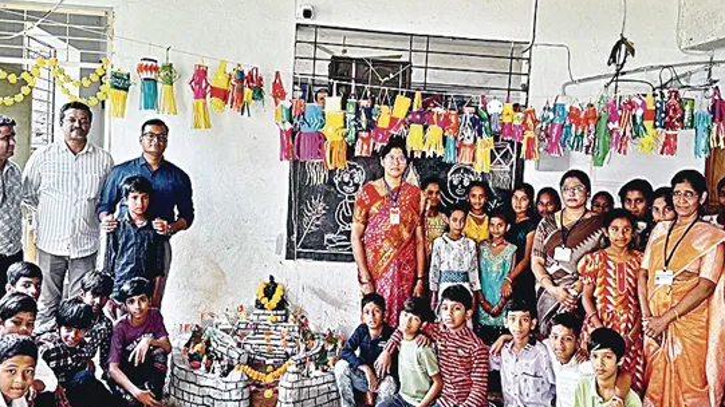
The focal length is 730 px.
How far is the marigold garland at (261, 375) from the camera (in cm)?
410.7
